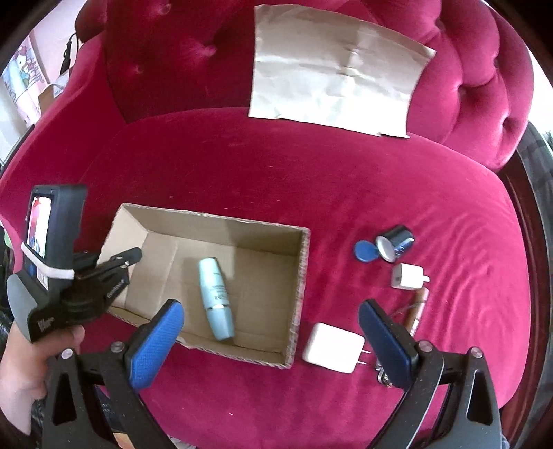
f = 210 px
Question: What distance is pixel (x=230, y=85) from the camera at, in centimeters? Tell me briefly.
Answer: Looking through the camera, pixel (x=230, y=85) is about 34.1 centimeters away.

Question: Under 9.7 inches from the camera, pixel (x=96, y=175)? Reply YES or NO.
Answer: NO.

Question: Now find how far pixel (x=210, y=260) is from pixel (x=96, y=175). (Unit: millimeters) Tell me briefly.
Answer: As the crow flies, pixel (x=96, y=175) to pixel (x=210, y=260) is 353 millimeters.

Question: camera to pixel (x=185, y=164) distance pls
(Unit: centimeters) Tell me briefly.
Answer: The depth of pixel (x=185, y=164) is 30.5 centimeters.

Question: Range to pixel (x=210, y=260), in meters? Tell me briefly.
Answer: Pixel (x=210, y=260) has a depth from the camera of 0.219 meters.

